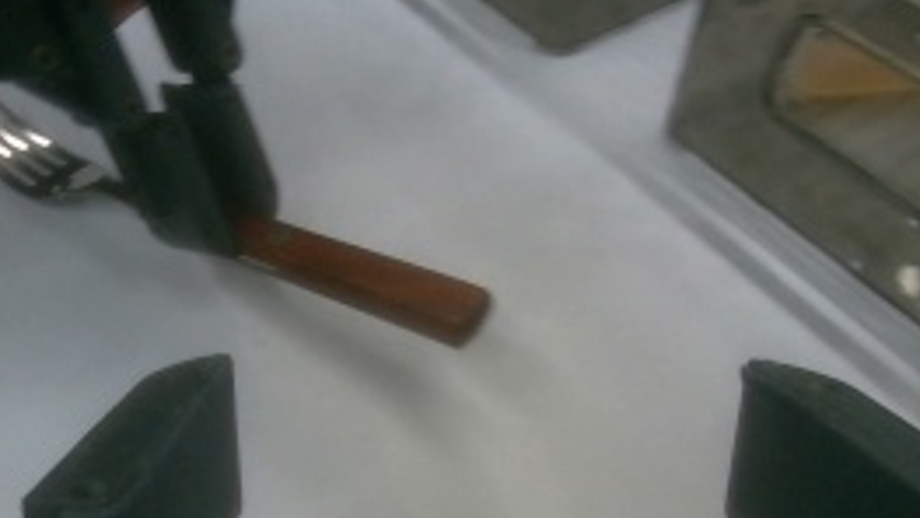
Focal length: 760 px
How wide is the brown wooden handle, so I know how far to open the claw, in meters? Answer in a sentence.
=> The brown wooden handle is approximately 0.014 m in width.
